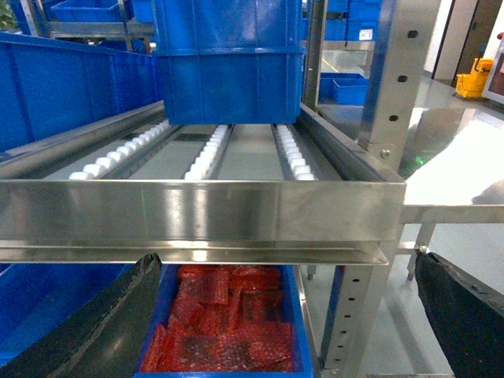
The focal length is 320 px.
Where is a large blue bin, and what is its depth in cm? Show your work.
Position in the image: (244, 86)
Edges: (164, 88), (301, 84)
Size in the image = √((301 − 164)² + (88 − 84)²) = 137 px
Physical size ≈ 31.9 cm
Depth = focal length × physical size ÷ size in the image = 320 × 31.9 ÷ 137 = 74.5 cm
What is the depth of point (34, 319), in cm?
87.2
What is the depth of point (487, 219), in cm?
53.6
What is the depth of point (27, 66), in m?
0.47
